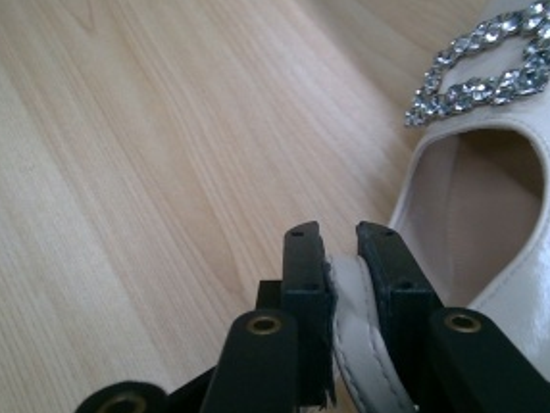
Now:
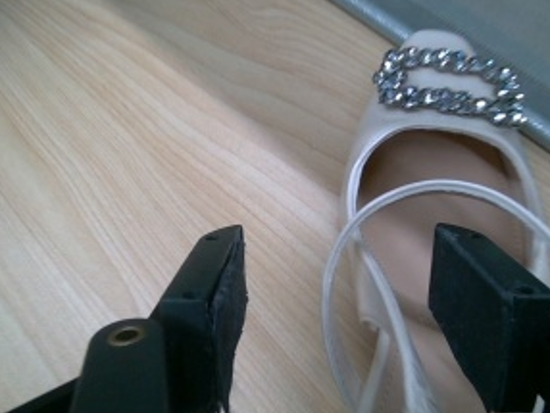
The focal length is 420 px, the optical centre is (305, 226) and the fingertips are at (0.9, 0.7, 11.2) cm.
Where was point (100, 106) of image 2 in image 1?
[221, 36]
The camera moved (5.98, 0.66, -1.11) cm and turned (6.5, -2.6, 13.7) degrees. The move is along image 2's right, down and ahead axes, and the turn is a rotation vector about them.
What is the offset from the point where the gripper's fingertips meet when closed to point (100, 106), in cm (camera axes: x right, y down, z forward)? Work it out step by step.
Match in image 1: (221, 36)
Lens distortion: small
With the camera's turn undone = (221, 36) rotated by (-6.5, 2.6, -13.7) degrees = (209, 113)
Disparity in x = 209 - 100 = 109 px
Pixels from centre = 209 - 305 = -96 px
Depth = (focal length * move right - pixels from centre * move ahead) / disparity = (420 * 5.98 - (-96) * (-1.11)) / 109 = (2511.6 - 106.56) / 109 = 2405.04 / 109 = 22.1 cm
Right of the camera = (x - centre x) * depth / focal length = (100 - 305) * 22.1 / 420 = -10.8 cm
Down from the camera = (y - centre y) * depth / focal length = (106 - 226) * 22.1 / 420 = -6.3 cm
From the fingertips = (right, down, depth) - fingertips = (-10.8, -6.3, 22.1) - (0.9, 0.7, 11.2) = (-11.7, -7.0, 10.9) cm
Between the fingers? no
